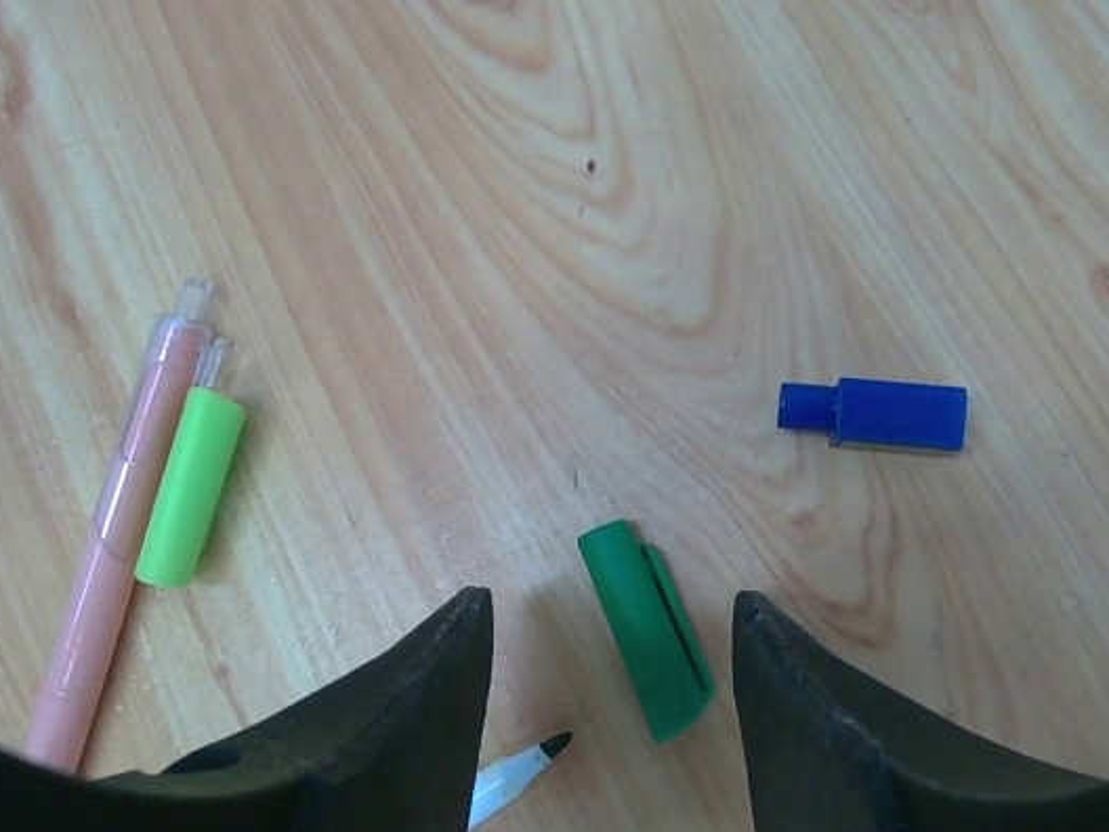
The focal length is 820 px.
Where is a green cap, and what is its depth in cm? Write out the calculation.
Location: (211, 421)
Edges: (160, 587), (219, 396)
Size in the image = sqrt((219 - 160)^2 + (587 - 396)^2) = 200 px
Physical size ≈ 4.1 cm
Distance from the camera = focal length * physical size / size in the image = 820 * 4.1 / 200 = 16.8 cm
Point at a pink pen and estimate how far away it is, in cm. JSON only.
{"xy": [103, 587], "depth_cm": 17.4}
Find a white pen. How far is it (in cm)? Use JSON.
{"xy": [505, 778], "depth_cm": 16.1}
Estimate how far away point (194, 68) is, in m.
0.189
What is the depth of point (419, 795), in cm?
9.7
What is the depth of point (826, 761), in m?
0.080
